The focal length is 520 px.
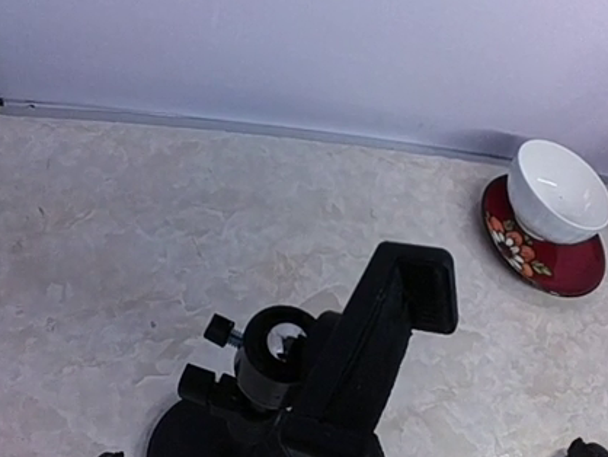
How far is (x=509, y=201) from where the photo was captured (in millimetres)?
518

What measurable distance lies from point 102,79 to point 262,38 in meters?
0.171

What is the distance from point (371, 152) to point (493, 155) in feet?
0.591

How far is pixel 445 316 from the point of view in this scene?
0.162 metres

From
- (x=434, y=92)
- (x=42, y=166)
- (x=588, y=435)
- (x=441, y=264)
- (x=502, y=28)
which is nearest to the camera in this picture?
(x=441, y=264)

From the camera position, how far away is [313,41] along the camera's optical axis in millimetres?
471

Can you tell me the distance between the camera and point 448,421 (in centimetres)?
36.9

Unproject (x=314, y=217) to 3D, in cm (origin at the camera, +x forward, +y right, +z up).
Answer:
(46.5, 1.0, 1.0)

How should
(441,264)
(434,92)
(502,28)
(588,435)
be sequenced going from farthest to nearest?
(434,92) → (502,28) → (588,435) → (441,264)

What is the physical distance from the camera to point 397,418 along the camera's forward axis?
0.363m

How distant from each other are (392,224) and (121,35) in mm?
316

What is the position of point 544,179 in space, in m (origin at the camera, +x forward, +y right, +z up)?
(0.506, 0.256, 0.053)

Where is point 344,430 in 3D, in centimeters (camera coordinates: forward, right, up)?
(11.7, 0.9, -4.9)

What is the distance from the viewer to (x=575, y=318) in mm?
459

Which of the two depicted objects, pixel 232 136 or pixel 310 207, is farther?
pixel 232 136

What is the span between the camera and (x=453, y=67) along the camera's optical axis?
0.500 m

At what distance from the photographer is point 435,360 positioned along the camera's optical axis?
0.401m

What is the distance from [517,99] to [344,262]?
288 mm

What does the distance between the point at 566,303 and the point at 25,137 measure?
55.9 centimetres

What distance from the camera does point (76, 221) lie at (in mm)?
406

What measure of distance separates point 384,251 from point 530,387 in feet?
1.064

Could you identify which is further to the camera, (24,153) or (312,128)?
(312,128)

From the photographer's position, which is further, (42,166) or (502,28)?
(502,28)
